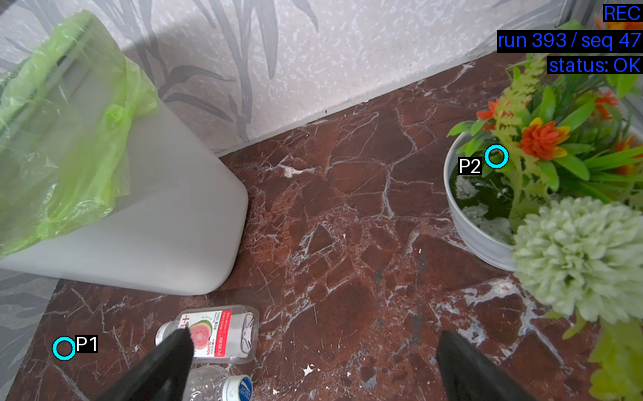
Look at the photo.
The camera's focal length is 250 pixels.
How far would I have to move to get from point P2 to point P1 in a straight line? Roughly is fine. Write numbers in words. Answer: seventy-nine centimetres
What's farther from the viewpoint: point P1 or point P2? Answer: point P1
